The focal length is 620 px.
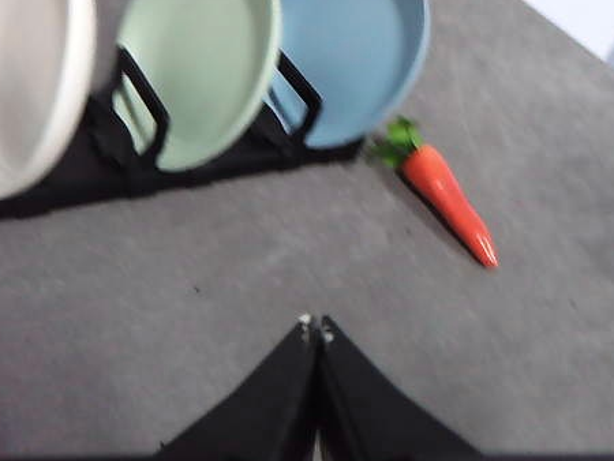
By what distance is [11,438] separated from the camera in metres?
0.358

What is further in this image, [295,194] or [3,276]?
[295,194]

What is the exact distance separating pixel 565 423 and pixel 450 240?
0.616 feet

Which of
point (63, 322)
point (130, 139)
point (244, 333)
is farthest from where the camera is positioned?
point (130, 139)

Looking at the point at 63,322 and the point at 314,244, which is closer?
the point at 63,322

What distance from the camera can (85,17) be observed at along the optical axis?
1.198ft

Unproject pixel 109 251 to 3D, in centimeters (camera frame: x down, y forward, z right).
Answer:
(1.6, 46.7, -14.7)

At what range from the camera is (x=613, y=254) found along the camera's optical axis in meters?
0.650

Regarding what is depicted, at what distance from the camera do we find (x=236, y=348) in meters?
0.440

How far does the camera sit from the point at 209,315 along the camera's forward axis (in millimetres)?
452

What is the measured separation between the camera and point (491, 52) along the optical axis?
92.7cm

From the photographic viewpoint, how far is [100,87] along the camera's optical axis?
23.68 inches

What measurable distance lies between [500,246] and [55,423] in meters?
0.422

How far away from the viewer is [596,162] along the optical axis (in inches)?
30.53

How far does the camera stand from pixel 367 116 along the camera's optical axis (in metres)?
0.559

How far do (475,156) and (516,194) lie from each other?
0.217ft

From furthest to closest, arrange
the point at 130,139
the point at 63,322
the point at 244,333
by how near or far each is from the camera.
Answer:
the point at 130,139 > the point at 244,333 > the point at 63,322

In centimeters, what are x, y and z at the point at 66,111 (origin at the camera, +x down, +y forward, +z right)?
(-7.2, 37.7, -14.6)

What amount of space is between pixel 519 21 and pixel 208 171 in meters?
0.753

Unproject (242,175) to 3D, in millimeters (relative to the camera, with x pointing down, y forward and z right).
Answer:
(-51, 565, -59)

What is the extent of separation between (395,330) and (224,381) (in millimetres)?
145

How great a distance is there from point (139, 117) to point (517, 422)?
39.9 cm
